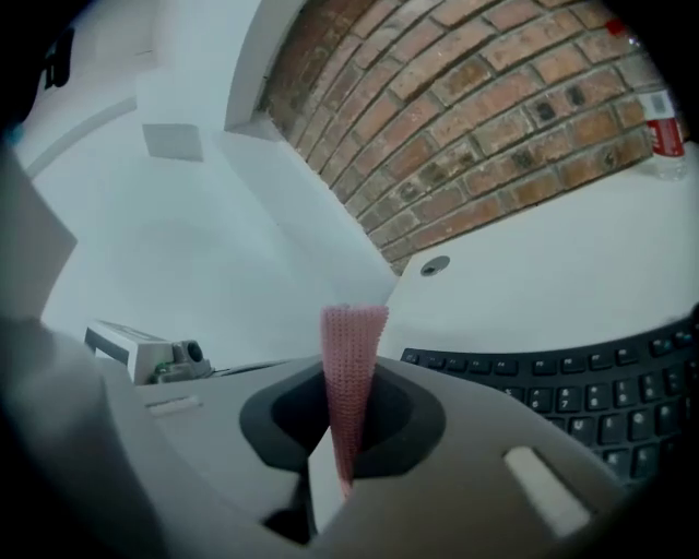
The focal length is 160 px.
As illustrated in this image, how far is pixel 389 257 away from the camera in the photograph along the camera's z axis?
0.507 m

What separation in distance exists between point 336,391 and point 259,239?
39.6cm

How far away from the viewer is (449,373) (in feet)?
0.378

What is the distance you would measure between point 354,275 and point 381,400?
39.8 cm

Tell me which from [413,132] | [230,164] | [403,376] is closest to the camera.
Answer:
[403,376]

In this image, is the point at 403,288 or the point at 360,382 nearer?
the point at 360,382

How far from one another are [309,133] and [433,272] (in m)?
0.488

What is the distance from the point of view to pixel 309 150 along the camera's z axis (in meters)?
0.414

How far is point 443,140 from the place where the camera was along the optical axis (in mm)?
239

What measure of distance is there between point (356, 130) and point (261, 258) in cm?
38.0

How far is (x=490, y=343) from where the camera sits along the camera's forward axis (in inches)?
5.20

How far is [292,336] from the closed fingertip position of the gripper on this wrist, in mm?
322

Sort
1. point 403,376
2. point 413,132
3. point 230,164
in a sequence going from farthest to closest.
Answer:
point 230,164 → point 413,132 → point 403,376

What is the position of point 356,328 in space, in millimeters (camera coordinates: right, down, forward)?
(3, 24, 72)

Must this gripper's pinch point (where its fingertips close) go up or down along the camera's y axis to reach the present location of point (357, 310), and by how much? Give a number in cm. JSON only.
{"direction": "up", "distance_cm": 3.7}

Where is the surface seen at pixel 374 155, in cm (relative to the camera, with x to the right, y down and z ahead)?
(5.5, -28.0, 33.6)

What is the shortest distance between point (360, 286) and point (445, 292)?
0.840 ft

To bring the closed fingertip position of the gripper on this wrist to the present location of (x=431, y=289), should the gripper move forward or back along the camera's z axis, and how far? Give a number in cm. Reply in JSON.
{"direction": "forward", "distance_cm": 16.8}

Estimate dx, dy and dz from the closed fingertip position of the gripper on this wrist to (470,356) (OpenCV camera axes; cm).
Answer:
(10.7, 1.5, 0.6)

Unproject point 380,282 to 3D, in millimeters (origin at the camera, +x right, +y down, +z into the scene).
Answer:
(94, 22, 511)

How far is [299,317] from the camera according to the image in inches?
15.39

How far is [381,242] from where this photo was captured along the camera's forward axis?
49.1 centimetres

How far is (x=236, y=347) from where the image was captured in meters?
0.351

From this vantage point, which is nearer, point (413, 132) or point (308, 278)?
point (413, 132)

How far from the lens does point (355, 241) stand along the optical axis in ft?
1.604

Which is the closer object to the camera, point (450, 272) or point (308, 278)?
point (450, 272)

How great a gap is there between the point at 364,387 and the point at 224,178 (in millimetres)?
580
